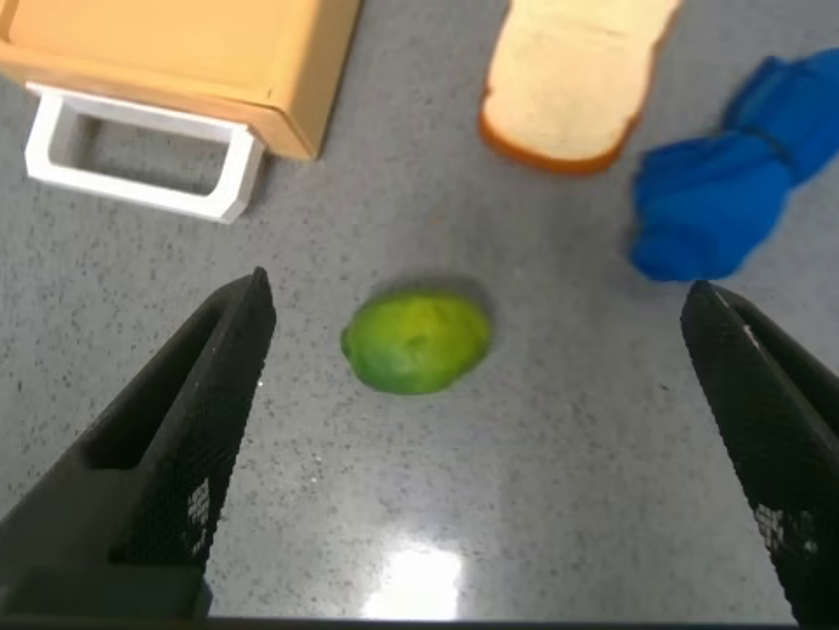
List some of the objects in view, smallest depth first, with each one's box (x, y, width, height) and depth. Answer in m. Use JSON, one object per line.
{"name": "green toy lime", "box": [341, 289, 150, 105], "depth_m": 0.312}
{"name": "toy bread slice", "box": [479, 0, 201, 173], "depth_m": 0.367}

